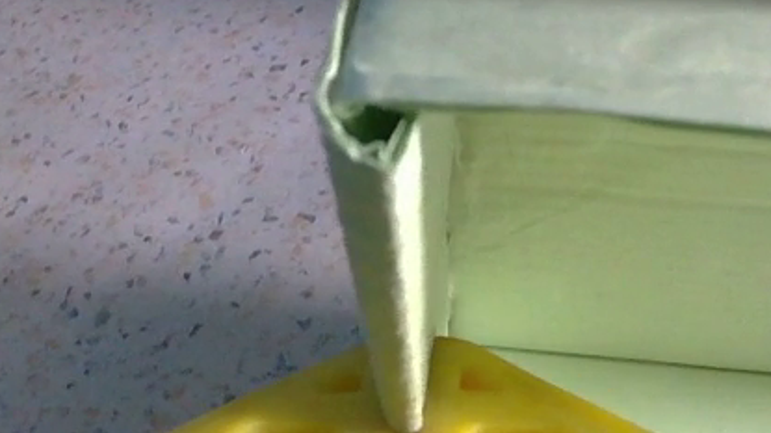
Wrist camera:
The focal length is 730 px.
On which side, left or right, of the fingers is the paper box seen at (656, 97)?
right

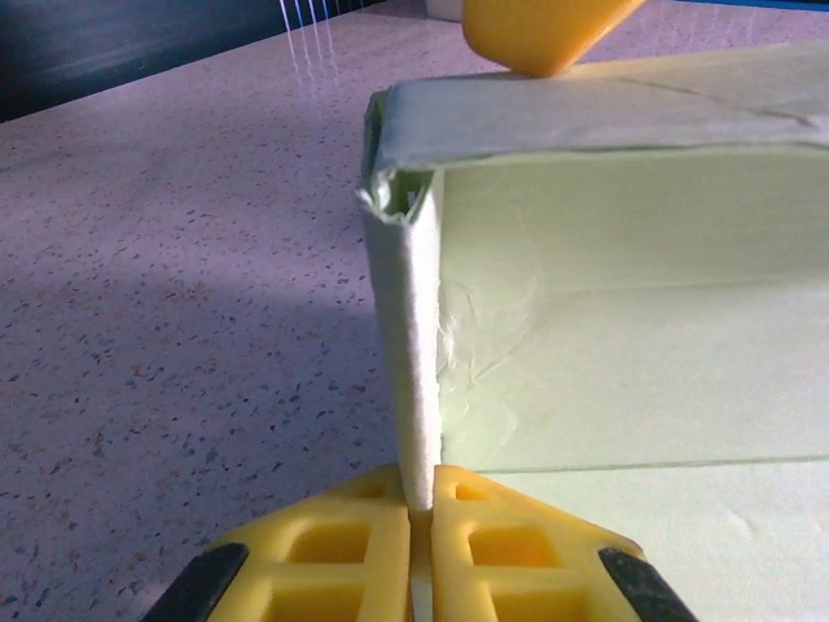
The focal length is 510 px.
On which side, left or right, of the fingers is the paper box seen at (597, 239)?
right

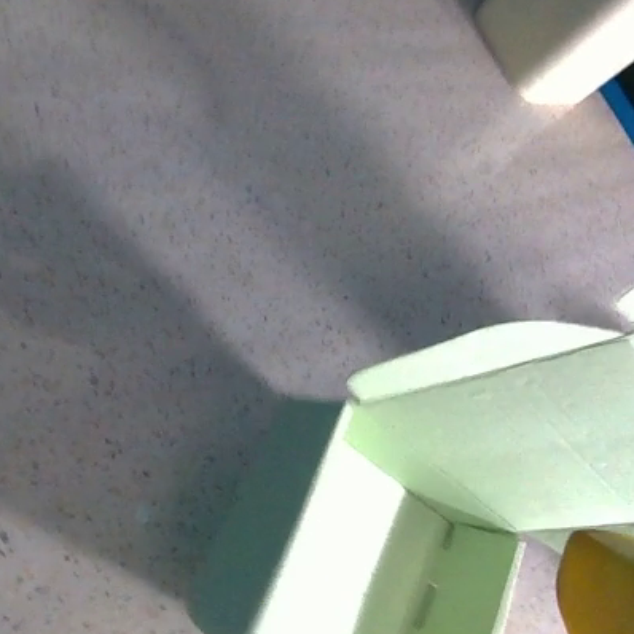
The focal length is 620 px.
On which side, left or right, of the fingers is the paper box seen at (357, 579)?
right

